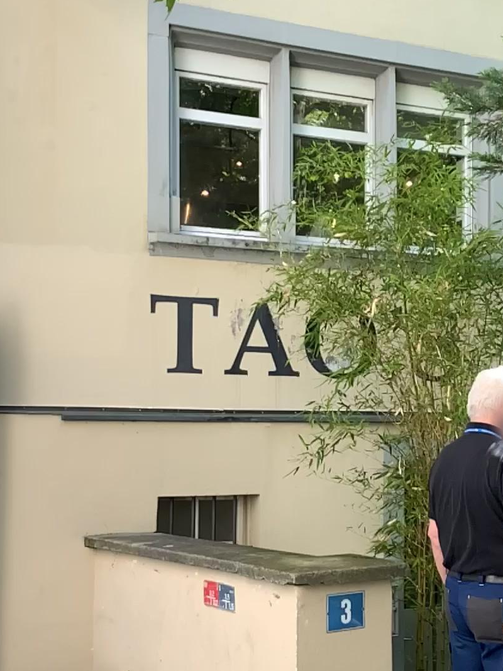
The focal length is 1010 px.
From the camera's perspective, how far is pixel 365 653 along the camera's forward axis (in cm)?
431

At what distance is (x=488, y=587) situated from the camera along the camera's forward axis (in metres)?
3.35

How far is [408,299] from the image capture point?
4910 millimetres

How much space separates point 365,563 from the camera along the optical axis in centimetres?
443

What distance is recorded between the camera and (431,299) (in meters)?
4.82
